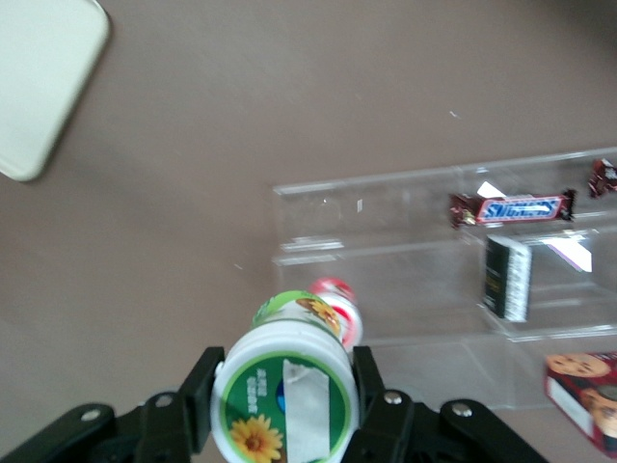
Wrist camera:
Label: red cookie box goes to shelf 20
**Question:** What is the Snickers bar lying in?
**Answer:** The Snickers bar is lying in a clear plastic tray.

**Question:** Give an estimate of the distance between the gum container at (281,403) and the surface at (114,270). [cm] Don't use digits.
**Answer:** forty-eight centimetres

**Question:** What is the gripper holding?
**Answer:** a white container with a green flower label

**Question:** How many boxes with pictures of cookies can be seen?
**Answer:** There is one box with pictures of cookies.

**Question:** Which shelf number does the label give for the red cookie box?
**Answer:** shelf 20

